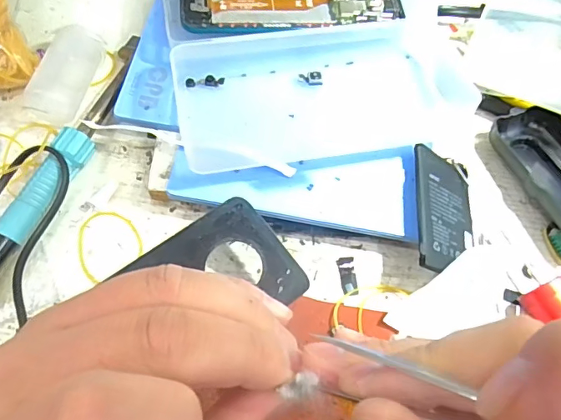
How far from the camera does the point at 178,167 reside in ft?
1.00

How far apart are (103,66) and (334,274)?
0.767ft

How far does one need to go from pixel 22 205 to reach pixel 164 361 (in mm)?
216

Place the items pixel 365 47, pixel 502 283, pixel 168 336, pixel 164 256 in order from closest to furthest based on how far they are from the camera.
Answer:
1. pixel 168 336
2. pixel 164 256
3. pixel 502 283
4. pixel 365 47

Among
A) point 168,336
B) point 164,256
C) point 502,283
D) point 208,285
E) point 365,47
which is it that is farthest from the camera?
point 365,47

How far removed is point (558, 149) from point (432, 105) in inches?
3.91

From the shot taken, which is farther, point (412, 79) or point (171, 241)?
point (412, 79)

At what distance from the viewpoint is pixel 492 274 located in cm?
31.1

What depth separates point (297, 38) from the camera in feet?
1.08

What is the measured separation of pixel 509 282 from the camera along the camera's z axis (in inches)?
12.27

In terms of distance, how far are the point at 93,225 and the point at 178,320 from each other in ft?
0.67

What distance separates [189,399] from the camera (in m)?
0.12

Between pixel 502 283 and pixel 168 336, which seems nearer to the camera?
pixel 168 336

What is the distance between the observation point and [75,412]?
9.9cm

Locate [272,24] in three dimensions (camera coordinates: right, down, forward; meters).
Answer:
(-0.006, -0.130, 0.327)

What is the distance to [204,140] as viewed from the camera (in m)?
0.29

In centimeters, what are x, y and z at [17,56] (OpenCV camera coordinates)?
(-18.1, -10.6, 32.1)

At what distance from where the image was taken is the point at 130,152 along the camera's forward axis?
33.7cm

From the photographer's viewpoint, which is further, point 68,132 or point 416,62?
point 416,62

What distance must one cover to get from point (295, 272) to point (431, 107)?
0.523ft

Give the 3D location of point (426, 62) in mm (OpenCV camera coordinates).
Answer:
(110, -111, 352)

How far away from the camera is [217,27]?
1.055 ft

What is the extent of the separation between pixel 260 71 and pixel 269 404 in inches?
9.79
